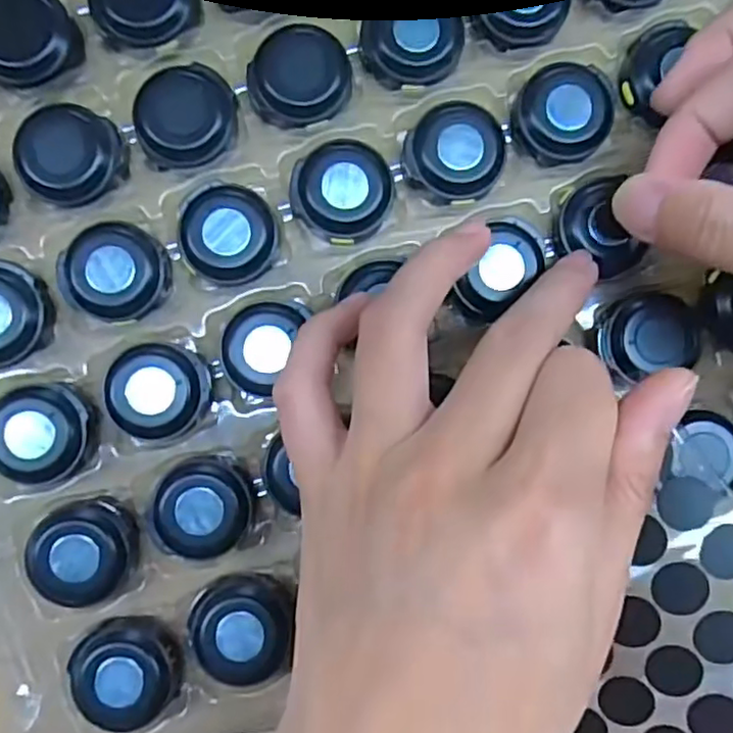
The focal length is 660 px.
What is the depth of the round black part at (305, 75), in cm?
20.0
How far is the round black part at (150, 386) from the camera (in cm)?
19.3
